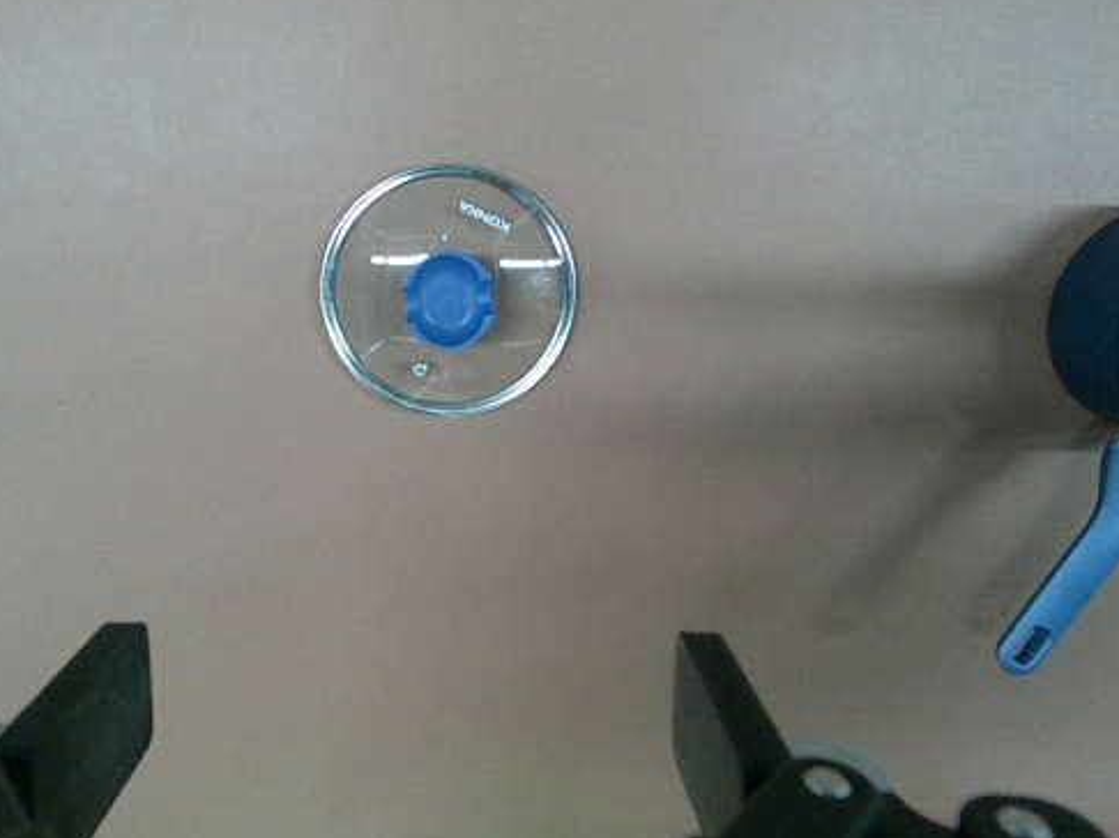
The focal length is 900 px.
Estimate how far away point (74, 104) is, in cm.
58.9
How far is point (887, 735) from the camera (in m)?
0.684
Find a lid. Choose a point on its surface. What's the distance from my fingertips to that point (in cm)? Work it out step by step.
Where the fingertips would meet: at (414, 683), depth ≈ 16.4 cm
Lid: at (450, 268), depth ≈ 55.4 cm
Ahead = object depth - fingertip depth = 55.4 - 16.4 = 39.0 cm
Right of the fingertips ≈ -0.2 cm
Down from the fingertips ≈ -11.0 cm
Distance = sqrt(ahead^2 + right^2 + down^2) = sqrt(39.0^2 + (-0.2)^2 + (-11.0)^2) = 40.5 cm
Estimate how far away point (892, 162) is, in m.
0.605
